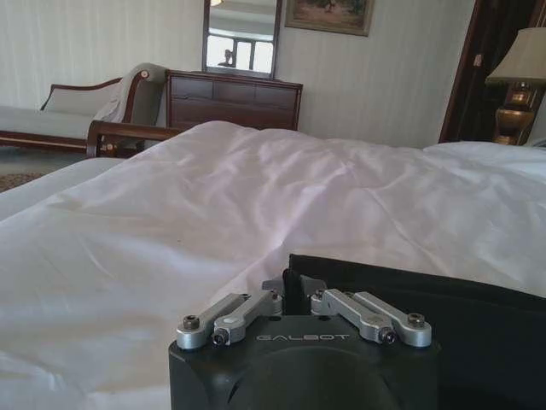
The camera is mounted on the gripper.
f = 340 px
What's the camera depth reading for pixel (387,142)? 3.51 metres
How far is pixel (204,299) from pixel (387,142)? 3.55 metres
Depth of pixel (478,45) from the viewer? 3.13 metres
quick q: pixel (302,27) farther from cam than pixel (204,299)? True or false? true
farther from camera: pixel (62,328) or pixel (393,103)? pixel (393,103)
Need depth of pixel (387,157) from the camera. 1.06 metres
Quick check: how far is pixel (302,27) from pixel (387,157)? 2.58 metres
